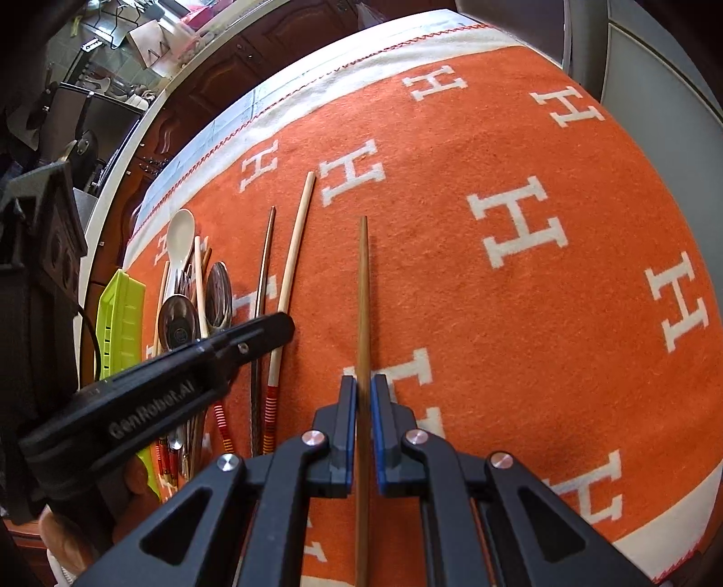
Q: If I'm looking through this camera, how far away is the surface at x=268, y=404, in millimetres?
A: 153
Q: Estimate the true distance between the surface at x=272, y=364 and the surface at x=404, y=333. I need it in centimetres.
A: 8.1
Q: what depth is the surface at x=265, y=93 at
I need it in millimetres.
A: 282
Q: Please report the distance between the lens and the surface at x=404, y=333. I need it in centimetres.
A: 13.4
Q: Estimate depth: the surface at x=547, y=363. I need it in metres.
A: 0.102
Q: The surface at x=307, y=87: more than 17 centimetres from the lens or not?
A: Yes.
